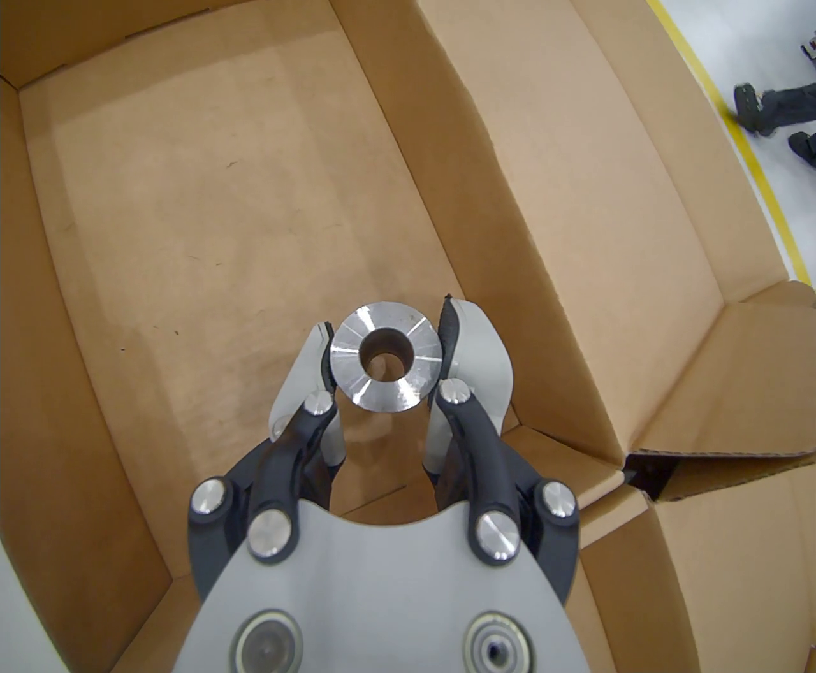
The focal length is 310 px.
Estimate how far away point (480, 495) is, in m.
0.06
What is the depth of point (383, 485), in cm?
16.0
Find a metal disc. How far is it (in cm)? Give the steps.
Pixel: (380, 328)
Edges: (382, 411), (389, 302)
Span in the image = √((389 − 382)² + (411 − 302)²) = 109 px
Physical span ≈ 4.0 cm
Depth = focal length × physical span / span in the image = 310 × 4.0 / 109 = 11.4 cm
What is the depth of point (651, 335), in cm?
12.9
